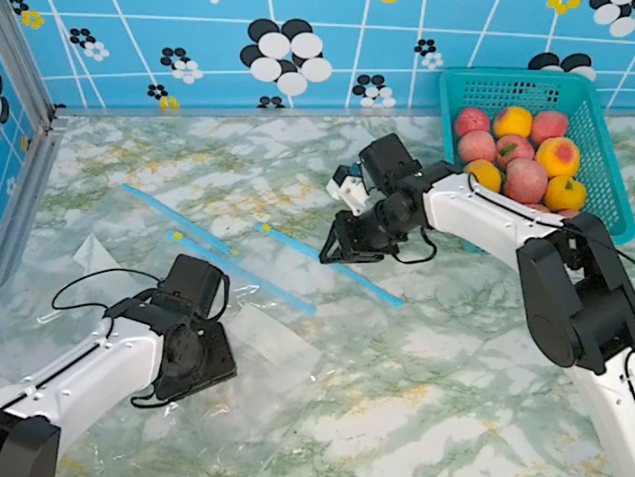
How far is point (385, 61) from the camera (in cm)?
118.9
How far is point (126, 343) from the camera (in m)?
0.60
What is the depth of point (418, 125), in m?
1.21
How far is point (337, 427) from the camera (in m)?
0.87
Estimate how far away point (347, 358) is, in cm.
92.7
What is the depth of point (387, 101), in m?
1.26
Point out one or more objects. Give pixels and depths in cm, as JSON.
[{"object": "orange red peach in basket", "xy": [558, 156], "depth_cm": 107.8}, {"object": "yellow peach in basket", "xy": [515, 121], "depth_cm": 113.9}]
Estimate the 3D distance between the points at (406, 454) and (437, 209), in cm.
33.0
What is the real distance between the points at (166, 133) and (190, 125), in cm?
4.7
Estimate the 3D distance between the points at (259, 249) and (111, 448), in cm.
34.5
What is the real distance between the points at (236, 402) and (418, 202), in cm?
36.8
